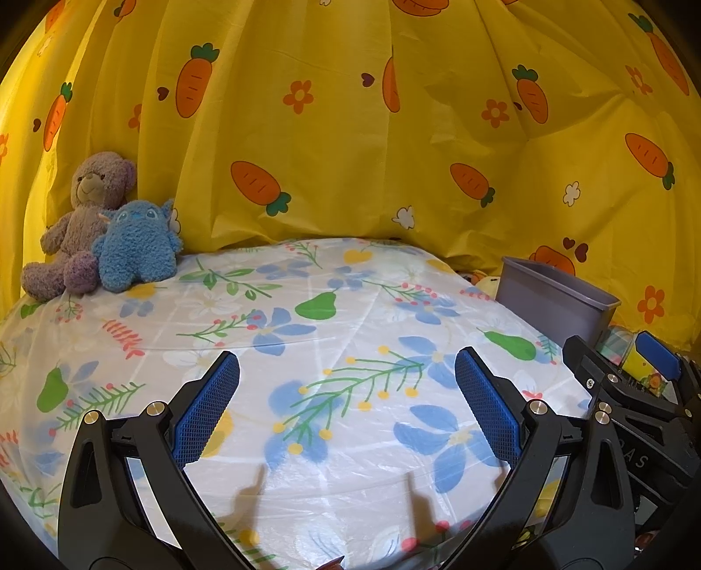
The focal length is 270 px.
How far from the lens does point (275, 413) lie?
20.8 cm

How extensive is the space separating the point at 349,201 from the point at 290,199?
140 mm

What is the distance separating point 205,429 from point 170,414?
0.015 metres

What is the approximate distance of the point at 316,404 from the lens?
8.76 inches

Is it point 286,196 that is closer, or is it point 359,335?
point 359,335

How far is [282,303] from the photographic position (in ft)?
1.286

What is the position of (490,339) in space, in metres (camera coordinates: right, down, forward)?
(0.202, 0.084, 0.331)

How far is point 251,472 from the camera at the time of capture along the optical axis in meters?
0.151

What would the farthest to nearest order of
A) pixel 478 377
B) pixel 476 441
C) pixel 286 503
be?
pixel 476 441, pixel 286 503, pixel 478 377

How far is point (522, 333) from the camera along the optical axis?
1.124ft

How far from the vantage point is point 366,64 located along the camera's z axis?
15.92 inches

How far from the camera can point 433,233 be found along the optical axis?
0.665 meters

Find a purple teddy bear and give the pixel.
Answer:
(79, 224)

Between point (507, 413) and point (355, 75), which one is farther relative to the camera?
point (355, 75)

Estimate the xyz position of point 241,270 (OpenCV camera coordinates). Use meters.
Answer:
(-0.199, -0.018, 0.478)

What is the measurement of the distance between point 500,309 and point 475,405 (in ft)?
1.269

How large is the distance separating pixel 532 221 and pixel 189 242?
2.876ft

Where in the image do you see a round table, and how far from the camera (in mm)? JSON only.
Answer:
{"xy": [307, 316], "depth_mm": 365}

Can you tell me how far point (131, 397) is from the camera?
183mm
